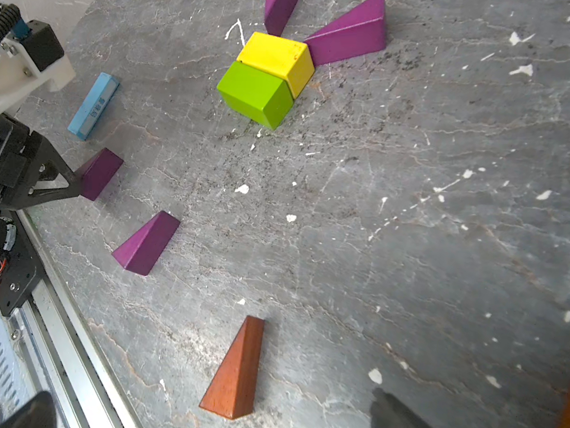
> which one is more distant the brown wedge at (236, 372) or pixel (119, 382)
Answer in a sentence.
In terms of distance to the camera, between the brown wedge at (236, 372) and pixel (119, 382) the larger belongs to pixel (119, 382).
